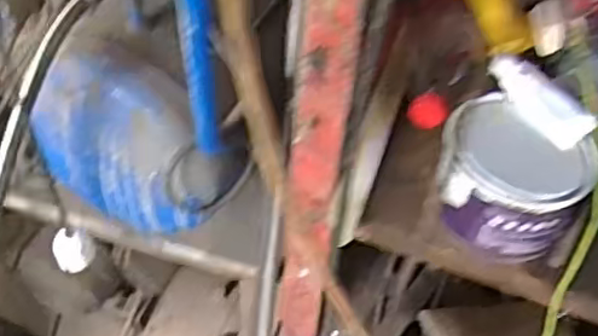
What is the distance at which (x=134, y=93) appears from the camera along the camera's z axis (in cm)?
67.9

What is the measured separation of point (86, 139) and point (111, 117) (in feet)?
0.14

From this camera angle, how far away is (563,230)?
0.64 metres

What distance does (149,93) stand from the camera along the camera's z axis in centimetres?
67.7

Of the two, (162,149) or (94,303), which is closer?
(162,149)

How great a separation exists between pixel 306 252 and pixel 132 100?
0.22 meters

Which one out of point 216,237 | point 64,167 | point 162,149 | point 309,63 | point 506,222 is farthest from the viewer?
point 216,237

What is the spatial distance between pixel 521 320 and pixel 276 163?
485 millimetres

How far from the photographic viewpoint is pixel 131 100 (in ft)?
2.24

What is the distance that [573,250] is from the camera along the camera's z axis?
2.068ft

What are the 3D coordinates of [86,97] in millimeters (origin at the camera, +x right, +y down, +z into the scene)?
(-194, -64, 693)

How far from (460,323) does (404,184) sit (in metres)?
0.21

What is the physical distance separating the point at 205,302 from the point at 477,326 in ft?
1.75

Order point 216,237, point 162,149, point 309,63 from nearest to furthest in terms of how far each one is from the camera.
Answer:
point 309,63
point 162,149
point 216,237

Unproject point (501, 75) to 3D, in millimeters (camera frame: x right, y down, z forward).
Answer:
(181, -82, 664)

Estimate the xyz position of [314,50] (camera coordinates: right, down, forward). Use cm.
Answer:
(1.1, -8.3, 53.1)

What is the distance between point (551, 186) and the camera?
2.082ft

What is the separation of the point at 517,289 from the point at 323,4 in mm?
307

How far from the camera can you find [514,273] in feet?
2.08

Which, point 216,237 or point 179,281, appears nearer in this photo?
point 216,237

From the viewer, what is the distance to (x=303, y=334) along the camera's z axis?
0.86m

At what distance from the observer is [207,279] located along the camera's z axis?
47.46 inches
